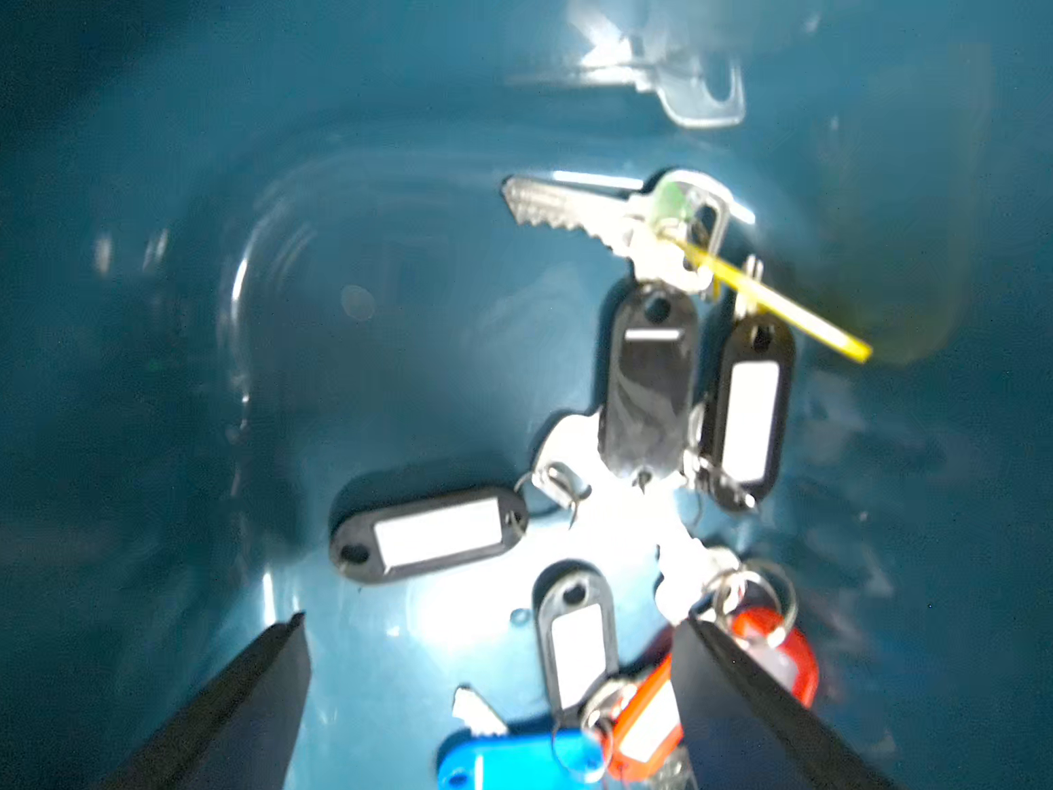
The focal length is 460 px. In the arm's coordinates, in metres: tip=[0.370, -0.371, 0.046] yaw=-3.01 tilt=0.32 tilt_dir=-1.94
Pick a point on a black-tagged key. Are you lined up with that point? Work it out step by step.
Black-tagged key: pixel (449, 530)
Going straight down, the gripper lands at: (464, 578)
Offset right in the image ≈ -0.004 m
Offset up in the image ≈ 0.015 m
Image right, in the arm's axes = (cos(yaw), sin(yaw)) = (cos(-3.01), sin(-3.01)) = (-0.991, -0.131)
Image up, in the arm's axes = (-sin(yaw), cos(yaw)) = (0.131, -0.991)
Move = offset right × image right + offset up × image up = -0.004 × (-0.991, -0.131) + 0.015 × (0.131, -0.991) = (0.006, -0.014) m
New position = tip + move = (0.370, -0.371) + (0.006, -0.014) = (0.376, -0.385) m
Distance to move = √(0.006² + (-0.014)²) = 0.015 m
Lined up (within 0.02 m)? 0.015 < 0.02, so yes
